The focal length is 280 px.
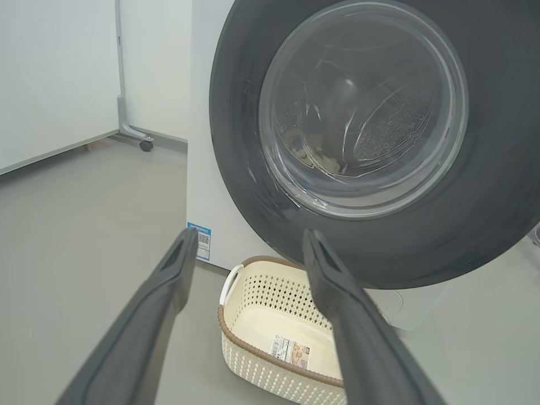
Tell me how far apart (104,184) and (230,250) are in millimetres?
674

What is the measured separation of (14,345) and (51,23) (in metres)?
1.074

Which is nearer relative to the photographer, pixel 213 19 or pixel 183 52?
pixel 213 19

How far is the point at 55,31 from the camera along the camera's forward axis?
3.028 ft

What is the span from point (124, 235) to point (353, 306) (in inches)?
34.22

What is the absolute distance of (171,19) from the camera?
1.112 meters

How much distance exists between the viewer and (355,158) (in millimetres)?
522

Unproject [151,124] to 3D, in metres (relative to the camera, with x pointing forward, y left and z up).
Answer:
(1.417, 0.637, 0.421)

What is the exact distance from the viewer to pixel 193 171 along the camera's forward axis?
59.1 centimetres

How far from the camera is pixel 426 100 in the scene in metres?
0.430

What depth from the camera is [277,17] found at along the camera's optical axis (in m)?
0.410

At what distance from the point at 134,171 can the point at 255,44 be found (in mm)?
915

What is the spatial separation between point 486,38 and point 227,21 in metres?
0.354

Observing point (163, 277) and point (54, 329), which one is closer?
point (163, 277)

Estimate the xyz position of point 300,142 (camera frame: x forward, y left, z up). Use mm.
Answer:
(533, -58, 116)

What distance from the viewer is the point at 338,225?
0.495m

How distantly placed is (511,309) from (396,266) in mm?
709

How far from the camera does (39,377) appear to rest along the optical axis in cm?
45.0

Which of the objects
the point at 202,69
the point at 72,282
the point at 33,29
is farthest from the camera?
the point at 33,29

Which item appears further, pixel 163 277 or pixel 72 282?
pixel 72 282

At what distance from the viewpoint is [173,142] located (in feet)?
4.662

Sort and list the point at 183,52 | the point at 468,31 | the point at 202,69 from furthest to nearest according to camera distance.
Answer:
the point at 183,52 → the point at 202,69 → the point at 468,31

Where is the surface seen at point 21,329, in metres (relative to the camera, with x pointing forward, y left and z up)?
(0.514, 0.512, -0.264)
